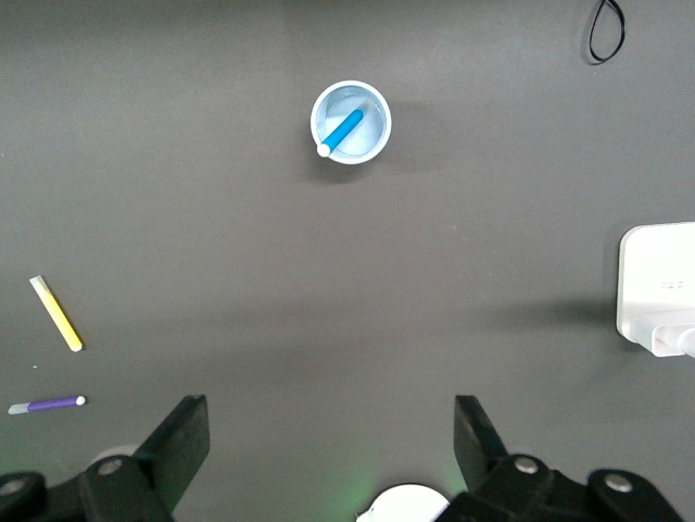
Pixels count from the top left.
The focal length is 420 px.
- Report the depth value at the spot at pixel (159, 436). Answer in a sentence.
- The spot at pixel (159, 436) is at a depth of 122 mm.
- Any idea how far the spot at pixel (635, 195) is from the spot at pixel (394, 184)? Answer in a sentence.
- Measured point to point, the spot at pixel (635, 195) and the spot at pixel (394, 184) are 323 mm apart.
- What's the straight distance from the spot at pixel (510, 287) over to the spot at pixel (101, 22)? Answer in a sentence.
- Going straight from the spot at pixel (510, 287) to the spot at pixel (101, 22) covers 672 mm.
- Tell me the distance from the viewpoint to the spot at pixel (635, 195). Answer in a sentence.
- The camera sees the spot at pixel (635, 195) at a depth of 559 mm.
